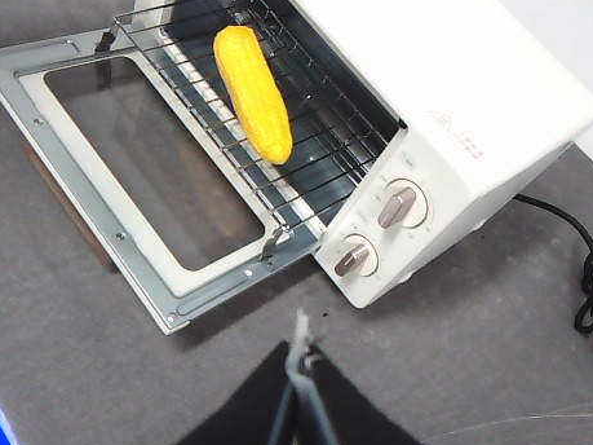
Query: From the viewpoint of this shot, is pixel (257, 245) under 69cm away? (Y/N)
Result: Y
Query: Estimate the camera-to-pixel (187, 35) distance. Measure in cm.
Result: 60.2
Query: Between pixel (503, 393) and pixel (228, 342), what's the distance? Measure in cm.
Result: 27.1
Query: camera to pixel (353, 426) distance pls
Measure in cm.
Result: 9.0
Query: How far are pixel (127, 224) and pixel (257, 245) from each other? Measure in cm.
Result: 10.9
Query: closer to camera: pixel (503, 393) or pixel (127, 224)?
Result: pixel (127, 224)
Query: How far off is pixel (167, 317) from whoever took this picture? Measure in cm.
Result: 42.4
